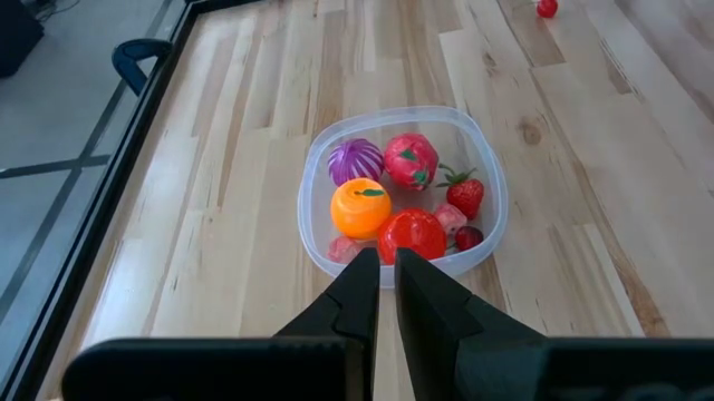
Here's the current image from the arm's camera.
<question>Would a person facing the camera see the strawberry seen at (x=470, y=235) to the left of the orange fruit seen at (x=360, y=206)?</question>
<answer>yes</answer>
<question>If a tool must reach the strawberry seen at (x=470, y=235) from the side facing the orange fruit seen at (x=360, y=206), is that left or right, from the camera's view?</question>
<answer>left</answer>
